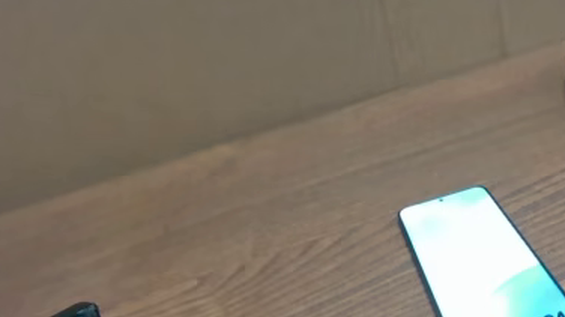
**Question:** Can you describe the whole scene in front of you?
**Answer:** A brown surface with a visible wood grain runs across the view, with a plain, blurry brownish backdrop behind it. A phone with a bright white and turquoise screen lies face up towards the right, and a small part of something dark shows at the bottom left edge.

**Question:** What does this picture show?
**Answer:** A smartphone with its screen lit up lies on a brown wood-grain surface in front of a plain brownish backdrop.

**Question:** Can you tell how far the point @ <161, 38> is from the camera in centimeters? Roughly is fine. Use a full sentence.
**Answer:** The point @ <161, 38> lies at roughly 60cm from the camera.

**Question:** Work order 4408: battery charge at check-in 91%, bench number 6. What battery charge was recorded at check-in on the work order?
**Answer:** The battery charge recorded at check-in was 91%.

